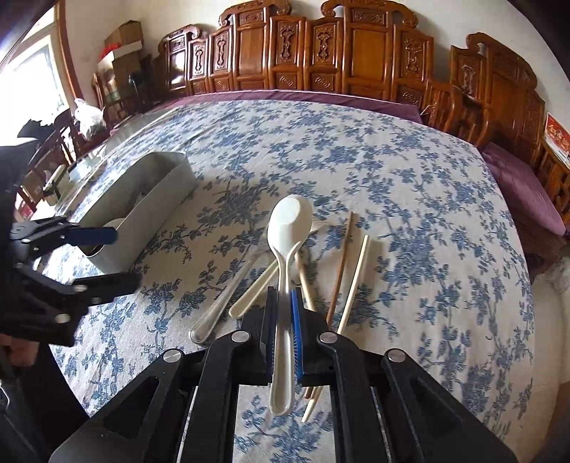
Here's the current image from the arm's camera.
direct distance the point at 184,131–the point at 179,328 (inches):
20.2
depth to the point at 425,310 (inches):
6.9
nearer the camera, the point at 233,218 or the point at 184,131:
point at 233,218
the point at 291,160 range from camera (inches):
13.4
straight-line distance the point at 425,310 to the point at 423,222 (inches):
4.7
the point at 179,328 camera range (inches):
7.3
